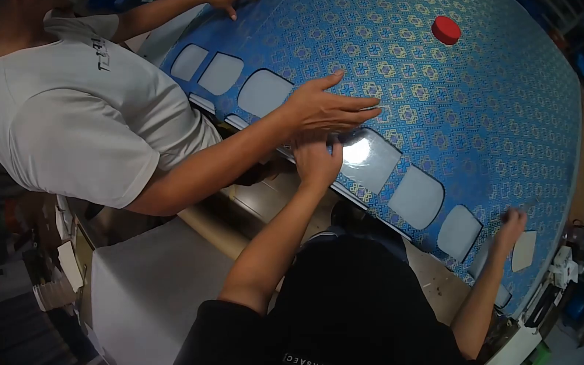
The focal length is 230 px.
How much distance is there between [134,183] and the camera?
26.8 cm

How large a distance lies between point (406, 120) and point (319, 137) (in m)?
0.22

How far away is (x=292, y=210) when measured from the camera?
44.2 centimetres

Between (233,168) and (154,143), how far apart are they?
7.86 inches

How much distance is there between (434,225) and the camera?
46.2cm

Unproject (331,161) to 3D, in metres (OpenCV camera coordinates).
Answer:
(0.082, -0.043, 0.470)

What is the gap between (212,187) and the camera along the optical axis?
358mm

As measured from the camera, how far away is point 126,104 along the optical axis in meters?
0.29

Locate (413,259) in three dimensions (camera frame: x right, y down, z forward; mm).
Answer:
(814, 505, 1300)

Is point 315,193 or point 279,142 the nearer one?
point 279,142

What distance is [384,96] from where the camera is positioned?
484mm

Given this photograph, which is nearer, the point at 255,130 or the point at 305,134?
the point at 255,130

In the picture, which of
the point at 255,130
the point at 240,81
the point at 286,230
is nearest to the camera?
the point at 255,130

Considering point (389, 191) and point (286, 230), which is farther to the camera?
point (389, 191)

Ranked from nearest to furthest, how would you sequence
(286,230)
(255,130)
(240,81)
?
(255,130) → (286,230) → (240,81)

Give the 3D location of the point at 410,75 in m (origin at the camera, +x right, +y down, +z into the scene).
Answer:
(0.297, -0.271, 0.467)

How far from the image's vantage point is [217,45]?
570mm

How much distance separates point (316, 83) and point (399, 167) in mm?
276

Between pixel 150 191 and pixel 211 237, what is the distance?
120.7 centimetres

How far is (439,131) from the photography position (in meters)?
0.46

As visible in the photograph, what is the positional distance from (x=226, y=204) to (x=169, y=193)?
1.24 metres

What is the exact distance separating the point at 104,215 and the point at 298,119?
1.88m

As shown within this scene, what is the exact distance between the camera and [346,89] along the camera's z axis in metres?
0.50
